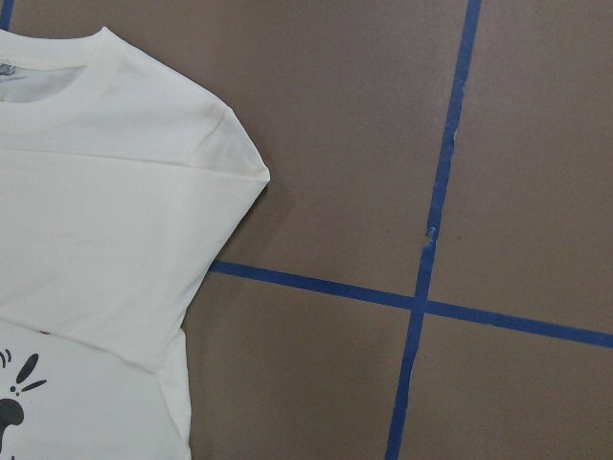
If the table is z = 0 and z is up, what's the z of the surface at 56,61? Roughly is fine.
about 0 millimetres
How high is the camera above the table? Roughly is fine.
about 355 millimetres
